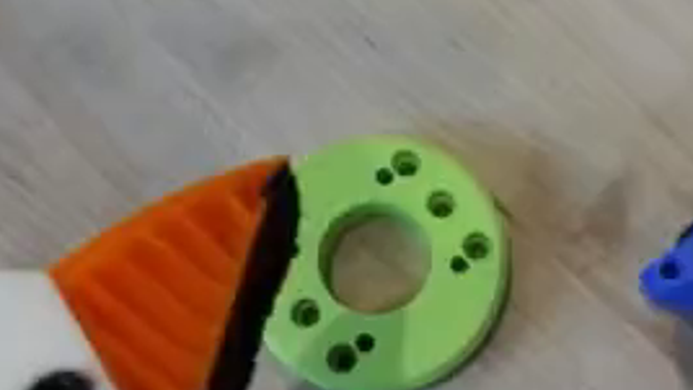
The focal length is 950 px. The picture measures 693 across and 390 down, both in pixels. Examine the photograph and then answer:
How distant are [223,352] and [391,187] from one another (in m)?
0.16

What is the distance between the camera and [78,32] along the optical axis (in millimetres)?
375

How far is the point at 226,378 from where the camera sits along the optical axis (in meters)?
0.17

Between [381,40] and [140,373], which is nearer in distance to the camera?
[140,373]

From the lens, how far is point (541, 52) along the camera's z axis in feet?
1.16

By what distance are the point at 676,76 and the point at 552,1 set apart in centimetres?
5.6

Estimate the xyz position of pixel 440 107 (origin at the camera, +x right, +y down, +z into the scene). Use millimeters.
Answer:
(36, -33, 351)

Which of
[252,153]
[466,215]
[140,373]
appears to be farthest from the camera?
[252,153]

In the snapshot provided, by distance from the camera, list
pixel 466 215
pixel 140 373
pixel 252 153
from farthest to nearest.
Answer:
pixel 252 153, pixel 466 215, pixel 140 373

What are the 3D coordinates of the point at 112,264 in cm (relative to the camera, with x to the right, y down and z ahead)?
(-4.2, 1.2, 18.1)

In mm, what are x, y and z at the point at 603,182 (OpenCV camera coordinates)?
(94, -5, 336)

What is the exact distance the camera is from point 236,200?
192mm

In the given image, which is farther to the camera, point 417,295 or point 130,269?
point 417,295

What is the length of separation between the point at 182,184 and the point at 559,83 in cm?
14.4

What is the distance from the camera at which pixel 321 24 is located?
366mm

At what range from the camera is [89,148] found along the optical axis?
361 millimetres

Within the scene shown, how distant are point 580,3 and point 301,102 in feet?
0.38

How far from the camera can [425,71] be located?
1.168 feet

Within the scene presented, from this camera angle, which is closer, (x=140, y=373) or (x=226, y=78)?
(x=140, y=373)

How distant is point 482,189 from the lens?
0.32 metres

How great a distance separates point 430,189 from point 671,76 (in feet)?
0.35

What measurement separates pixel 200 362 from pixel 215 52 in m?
0.22

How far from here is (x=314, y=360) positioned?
1.023ft
